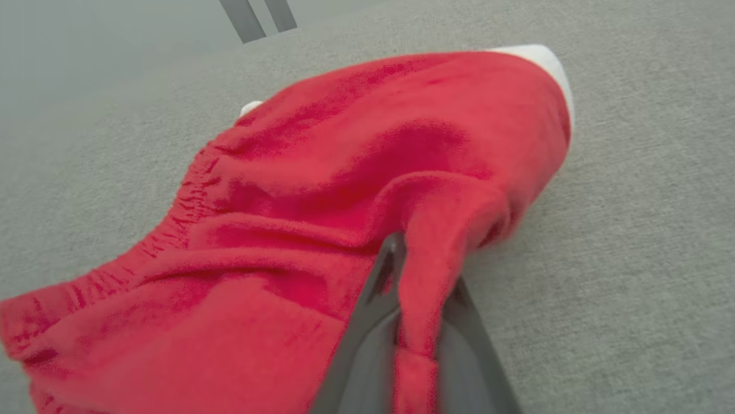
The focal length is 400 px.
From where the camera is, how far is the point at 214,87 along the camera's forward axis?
29.6cm

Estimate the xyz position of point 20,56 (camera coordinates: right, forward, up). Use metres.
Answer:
(-0.555, 0.659, 0.241)

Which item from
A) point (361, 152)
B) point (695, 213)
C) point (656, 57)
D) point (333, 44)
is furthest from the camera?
point (333, 44)

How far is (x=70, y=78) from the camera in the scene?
2.259ft

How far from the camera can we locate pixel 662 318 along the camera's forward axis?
0.113 metres

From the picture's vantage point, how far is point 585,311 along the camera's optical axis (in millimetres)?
122

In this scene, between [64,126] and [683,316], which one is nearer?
[683,316]

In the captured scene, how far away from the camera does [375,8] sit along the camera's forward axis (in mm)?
335

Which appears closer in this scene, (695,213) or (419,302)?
(419,302)

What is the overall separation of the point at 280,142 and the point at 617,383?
0.127 meters

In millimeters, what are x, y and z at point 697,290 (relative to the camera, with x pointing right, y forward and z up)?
(104, 115, -26)

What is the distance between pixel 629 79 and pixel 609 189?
0.076 m

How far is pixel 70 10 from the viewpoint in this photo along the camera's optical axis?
0.616m

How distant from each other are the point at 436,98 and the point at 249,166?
0.064m

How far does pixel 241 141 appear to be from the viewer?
0.140 metres

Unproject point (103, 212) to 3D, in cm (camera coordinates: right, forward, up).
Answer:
(-14.2, 22.4, -0.3)

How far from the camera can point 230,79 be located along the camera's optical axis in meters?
0.297

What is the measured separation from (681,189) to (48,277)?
0.283m

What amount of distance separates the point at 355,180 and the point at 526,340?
0.244ft

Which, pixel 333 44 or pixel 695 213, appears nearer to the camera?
pixel 695 213

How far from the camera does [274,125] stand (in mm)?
136

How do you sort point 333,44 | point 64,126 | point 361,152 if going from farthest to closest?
point 64,126
point 333,44
point 361,152

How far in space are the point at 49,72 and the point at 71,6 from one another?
0.426 feet
